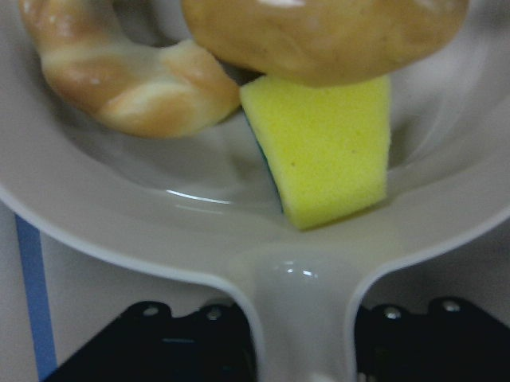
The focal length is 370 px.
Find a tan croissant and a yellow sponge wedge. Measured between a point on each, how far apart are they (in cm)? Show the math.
Tan croissant: at (144, 91), depth ≈ 13.0 cm
Yellow sponge wedge: at (323, 137), depth ≈ 13.8 cm
Gap across the image ≈ 6.5 cm
Depth gap = 13.8 - 13.0 = 0.8 cm
Total distance = sqrt(gap across the image^2 + depth gap^2) = sqrt(6.5^2 + 0.8^2) = 6.5 cm
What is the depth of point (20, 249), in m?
0.167
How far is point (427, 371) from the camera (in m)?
0.086
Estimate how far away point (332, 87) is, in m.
0.135
